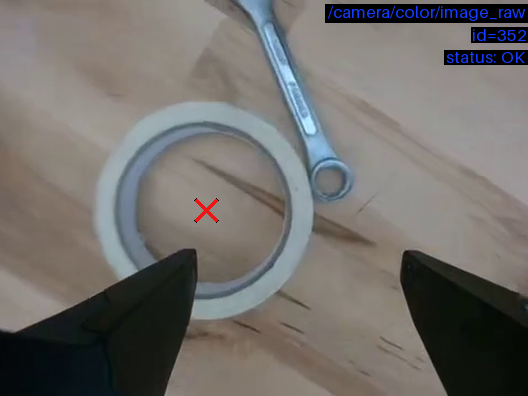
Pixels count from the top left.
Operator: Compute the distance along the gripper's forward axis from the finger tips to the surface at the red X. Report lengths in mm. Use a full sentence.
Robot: The along-axis distance from the fingertips to the surface at the red X works out to 69 mm.
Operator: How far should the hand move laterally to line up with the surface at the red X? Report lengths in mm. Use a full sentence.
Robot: The horizontal offset in the image from the tool tip to the surface at the red X is 41 mm to the left.
